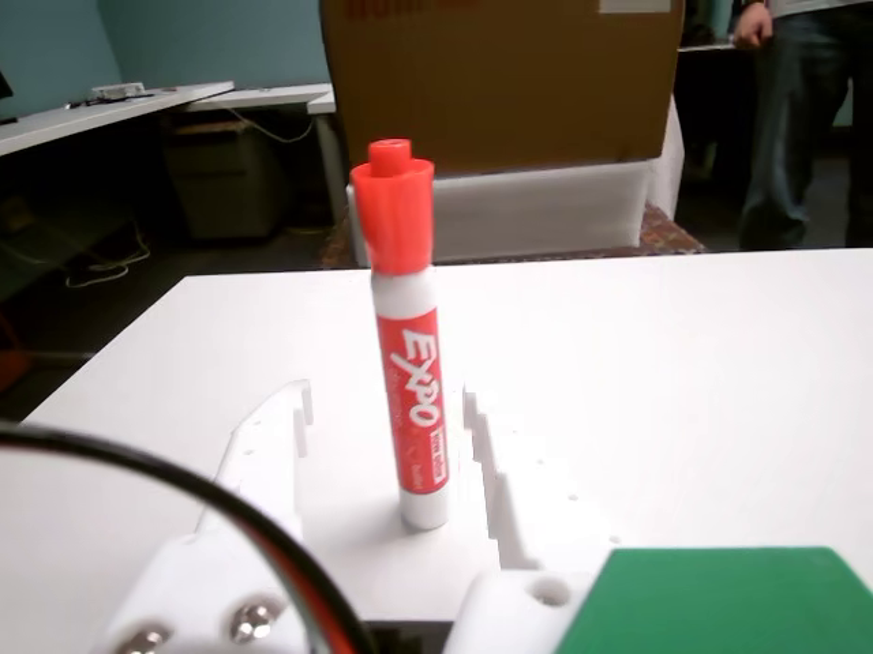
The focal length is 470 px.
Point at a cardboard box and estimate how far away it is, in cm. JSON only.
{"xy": [495, 85], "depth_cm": 55.1}
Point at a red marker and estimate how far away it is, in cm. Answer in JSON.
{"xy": [392, 184], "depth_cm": 8.8}
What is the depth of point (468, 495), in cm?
16.5
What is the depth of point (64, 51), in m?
2.19
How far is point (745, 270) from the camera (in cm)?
27.5
